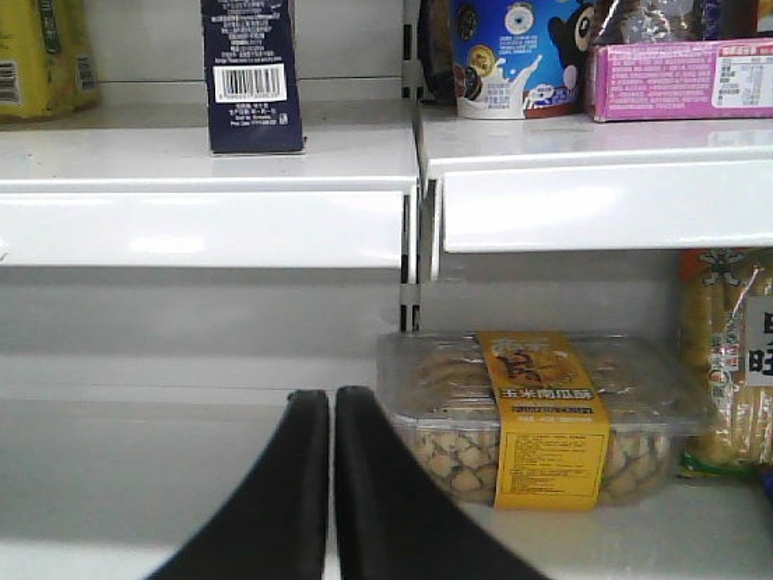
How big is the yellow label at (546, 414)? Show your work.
Actual size ≈ 14.9 cm
Opposite edges: (539, 332), (556, 508)
Size in pixels = √((556 - 539)² + (508 - 332)²) = 177 px
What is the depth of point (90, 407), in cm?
69.5
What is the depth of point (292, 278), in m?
0.637
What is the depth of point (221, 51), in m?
0.298
